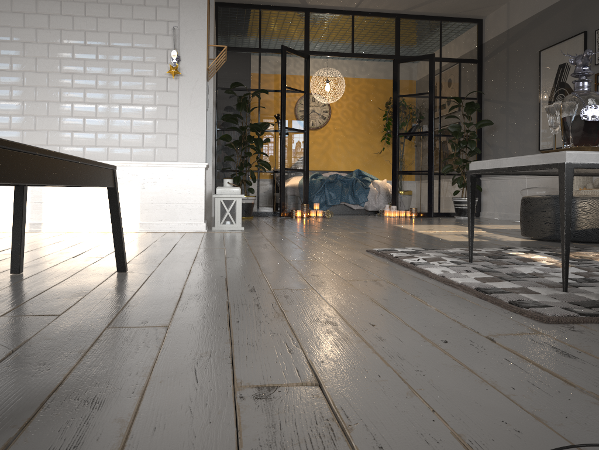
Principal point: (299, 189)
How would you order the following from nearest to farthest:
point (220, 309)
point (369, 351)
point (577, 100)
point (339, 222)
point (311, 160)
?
1. point (369, 351)
2. point (220, 309)
3. point (577, 100)
4. point (339, 222)
5. point (311, 160)

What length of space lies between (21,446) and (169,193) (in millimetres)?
3806

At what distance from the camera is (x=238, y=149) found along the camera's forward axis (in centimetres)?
730

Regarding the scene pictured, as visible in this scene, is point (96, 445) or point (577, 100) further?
point (577, 100)

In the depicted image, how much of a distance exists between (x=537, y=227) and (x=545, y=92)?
301 cm

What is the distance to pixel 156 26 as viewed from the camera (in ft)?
14.4

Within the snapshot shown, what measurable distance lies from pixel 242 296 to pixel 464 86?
6.90m

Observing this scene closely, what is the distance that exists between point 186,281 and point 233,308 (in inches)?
19.9

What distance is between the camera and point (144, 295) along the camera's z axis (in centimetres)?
175

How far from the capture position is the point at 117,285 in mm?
1930

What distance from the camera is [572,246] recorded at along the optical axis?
3511mm

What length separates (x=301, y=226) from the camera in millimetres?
5338

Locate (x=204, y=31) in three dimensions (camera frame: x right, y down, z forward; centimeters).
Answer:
(-82, -136, 446)

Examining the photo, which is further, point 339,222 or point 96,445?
point 339,222

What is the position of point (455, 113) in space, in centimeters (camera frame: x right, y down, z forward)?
(235, -114, 779)

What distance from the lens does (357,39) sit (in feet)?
24.8

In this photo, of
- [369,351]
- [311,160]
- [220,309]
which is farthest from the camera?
[311,160]

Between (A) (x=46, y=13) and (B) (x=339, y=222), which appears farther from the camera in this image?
(B) (x=339, y=222)

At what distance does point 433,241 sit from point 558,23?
3853 millimetres

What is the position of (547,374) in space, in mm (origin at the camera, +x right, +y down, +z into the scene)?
(494, 369, 1032)

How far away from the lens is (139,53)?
4.38m

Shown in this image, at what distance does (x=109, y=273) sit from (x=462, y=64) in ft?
22.5

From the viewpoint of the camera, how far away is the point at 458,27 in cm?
779
